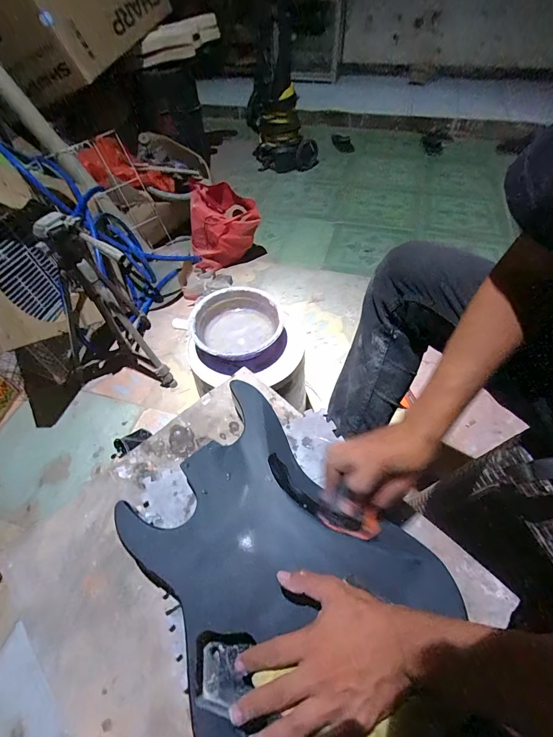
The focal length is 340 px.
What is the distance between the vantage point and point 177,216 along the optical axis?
4.690 ft

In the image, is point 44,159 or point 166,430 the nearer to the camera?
point 166,430

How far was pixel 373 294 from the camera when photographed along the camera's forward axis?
21.40 inches

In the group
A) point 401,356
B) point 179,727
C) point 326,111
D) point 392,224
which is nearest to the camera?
point 179,727

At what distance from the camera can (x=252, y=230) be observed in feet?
4.482

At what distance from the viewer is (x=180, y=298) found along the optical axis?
131.4 centimetres

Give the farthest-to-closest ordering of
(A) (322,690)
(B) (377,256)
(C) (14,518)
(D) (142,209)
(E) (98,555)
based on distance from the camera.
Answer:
(B) (377,256) > (D) (142,209) > (C) (14,518) > (E) (98,555) > (A) (322,690)

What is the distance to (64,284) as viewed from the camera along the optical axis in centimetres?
84.6

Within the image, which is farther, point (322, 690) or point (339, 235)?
point (339, 235)

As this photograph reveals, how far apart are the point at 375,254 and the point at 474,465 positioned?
118.2 centimetres

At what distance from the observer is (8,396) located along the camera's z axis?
104.4 cm

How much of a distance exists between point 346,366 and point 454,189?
1730mm

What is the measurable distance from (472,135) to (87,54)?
2.132 m

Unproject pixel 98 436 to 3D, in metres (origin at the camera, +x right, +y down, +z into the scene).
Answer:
(-0.523, 0.199, 1.006)

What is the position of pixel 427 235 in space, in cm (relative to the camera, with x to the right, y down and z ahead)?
(73.7, -65.1, 167.5)

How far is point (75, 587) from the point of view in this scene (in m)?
0.433

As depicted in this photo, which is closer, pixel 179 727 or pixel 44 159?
pixel 179 727

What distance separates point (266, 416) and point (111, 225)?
110.8 cm

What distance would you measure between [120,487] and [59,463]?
60.3 cm

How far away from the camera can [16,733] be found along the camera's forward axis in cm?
63.8

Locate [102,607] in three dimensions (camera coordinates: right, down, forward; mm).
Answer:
(-214, 293, 421)

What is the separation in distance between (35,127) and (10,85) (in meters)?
0.173

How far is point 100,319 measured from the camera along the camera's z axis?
1.085 m
